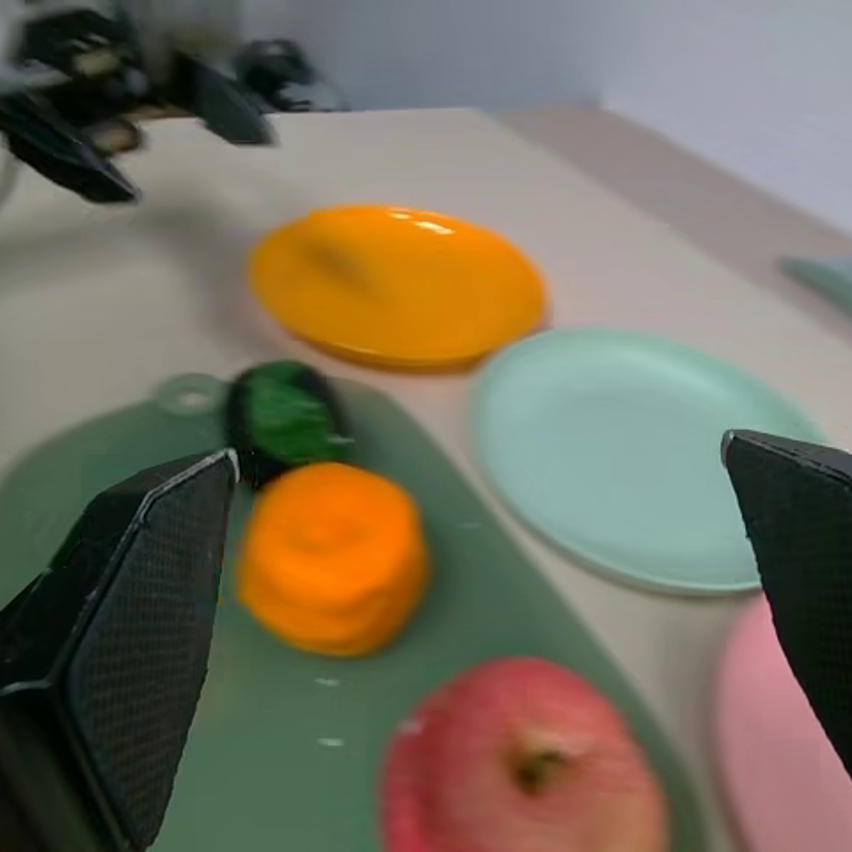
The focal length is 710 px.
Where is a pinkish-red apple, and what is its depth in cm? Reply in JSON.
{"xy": [515, 758], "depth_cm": 18.8}
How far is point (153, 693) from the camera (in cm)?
7.0
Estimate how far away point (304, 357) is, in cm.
41.6
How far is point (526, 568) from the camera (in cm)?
31.8
